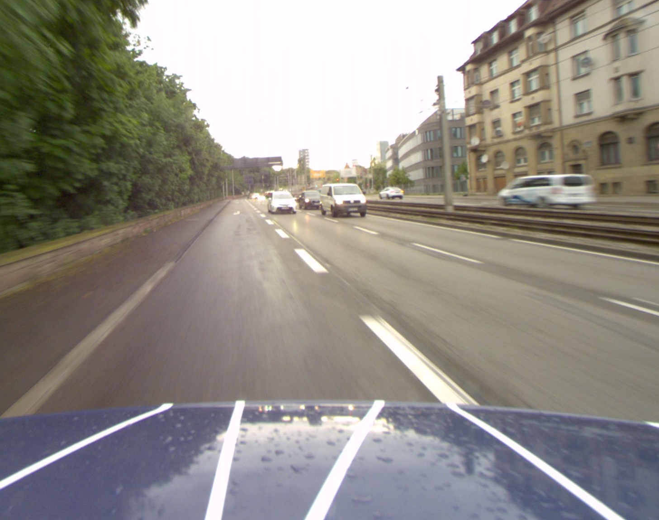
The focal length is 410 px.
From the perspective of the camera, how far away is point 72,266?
773cm

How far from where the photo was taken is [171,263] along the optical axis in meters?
9.16

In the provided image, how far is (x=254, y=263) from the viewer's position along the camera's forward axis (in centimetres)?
952

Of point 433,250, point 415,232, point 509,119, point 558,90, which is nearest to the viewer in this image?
point 433,250

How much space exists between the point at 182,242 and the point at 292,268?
5467 millimetres

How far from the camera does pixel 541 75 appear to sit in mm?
39960

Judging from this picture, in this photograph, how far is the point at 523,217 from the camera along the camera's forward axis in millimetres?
20693

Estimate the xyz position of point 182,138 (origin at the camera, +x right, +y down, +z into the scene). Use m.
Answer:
(-7.58, -6.12, 19.45)

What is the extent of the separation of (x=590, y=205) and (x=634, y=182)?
49.3ft

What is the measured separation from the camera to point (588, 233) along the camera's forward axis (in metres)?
14.0

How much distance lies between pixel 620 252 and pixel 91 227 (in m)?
13.0

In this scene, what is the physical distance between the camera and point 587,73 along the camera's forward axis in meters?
36.4

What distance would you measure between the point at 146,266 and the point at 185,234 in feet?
22.6

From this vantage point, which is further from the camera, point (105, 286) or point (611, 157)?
point (611, 157)

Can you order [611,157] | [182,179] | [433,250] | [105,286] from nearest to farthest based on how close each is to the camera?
[105,286] < [433,250] < [182,179] < [611,157]

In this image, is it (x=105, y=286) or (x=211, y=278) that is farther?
(x=211, y=278)

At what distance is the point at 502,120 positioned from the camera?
156 feet

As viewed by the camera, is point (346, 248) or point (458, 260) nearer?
point (458, 260)

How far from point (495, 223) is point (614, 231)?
4.60m

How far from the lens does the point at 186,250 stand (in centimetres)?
1129

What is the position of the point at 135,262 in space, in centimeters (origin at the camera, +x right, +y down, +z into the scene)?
(-463, 10, 909)

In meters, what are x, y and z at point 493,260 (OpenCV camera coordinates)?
(3.45, -0.09, 10.32)

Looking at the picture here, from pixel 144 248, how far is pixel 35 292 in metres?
5.23
